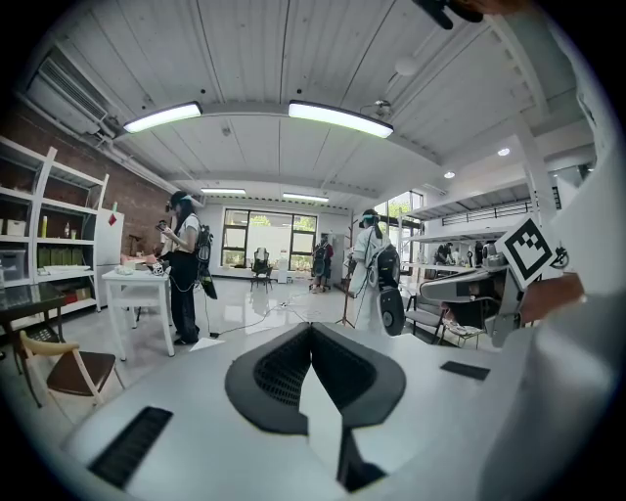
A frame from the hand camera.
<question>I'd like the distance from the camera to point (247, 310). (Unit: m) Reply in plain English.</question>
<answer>About 2.40m from the camera.</answer>
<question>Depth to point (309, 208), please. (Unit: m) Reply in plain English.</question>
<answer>Its depth is about 4.74m.</answer>
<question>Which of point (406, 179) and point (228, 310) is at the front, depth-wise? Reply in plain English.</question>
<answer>Point (228, 310) is closer.</answer>
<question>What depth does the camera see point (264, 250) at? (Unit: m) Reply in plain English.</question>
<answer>4.59m, roughly.</answer>
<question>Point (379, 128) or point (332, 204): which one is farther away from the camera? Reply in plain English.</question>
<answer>Probably point (332, 204).</answer>
